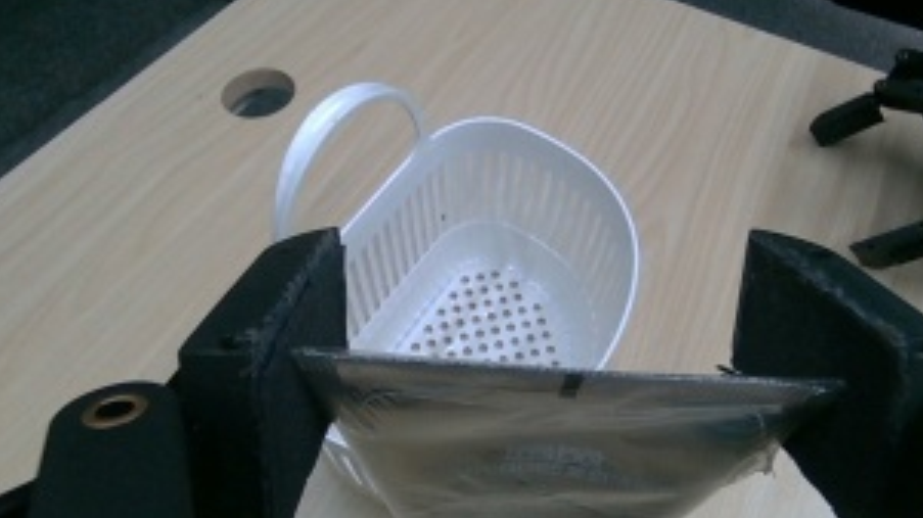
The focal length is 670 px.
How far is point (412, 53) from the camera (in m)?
0.48
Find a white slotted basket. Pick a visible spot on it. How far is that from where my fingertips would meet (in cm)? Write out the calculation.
Where the fingertips would meet: pixel (541, 274), depth ~ 11.4 cm
White slotted basket: pixel (492, 237), depth ~ 36.3 cm
Forward = object depth - fingertip depth = 36.3 - 11.4 = 24.9 cm
Right of the fingertips ~ -0.6 cm
Down from the fingertips ~ -0.4 cm
Distance = sqrt(forward**2 + right**2 + down**2) = sqrt(24.9**2 + (-0.6)**2 + (-0.4)**2) = 24.9 cm
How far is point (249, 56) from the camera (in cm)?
47.7
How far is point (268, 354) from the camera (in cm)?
7.1
